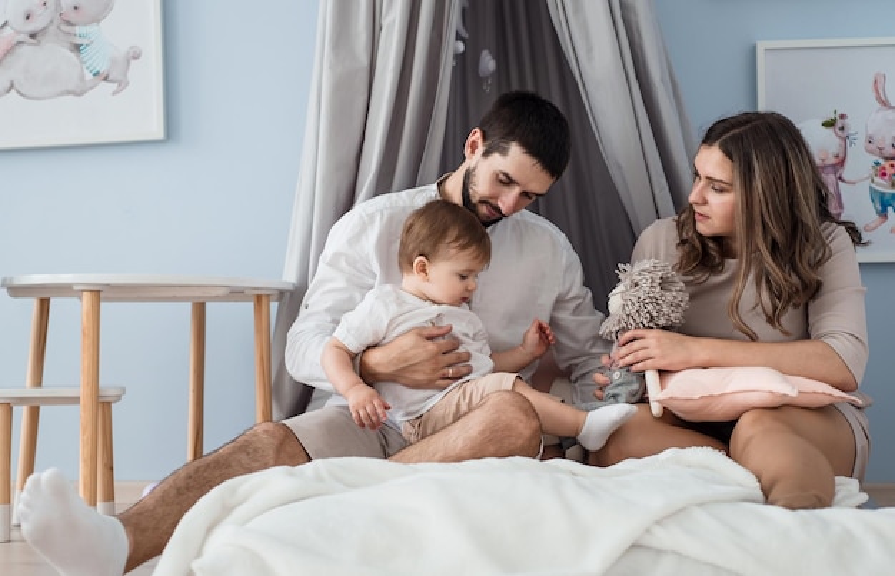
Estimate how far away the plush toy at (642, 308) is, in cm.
197.7
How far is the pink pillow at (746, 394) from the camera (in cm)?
182.8
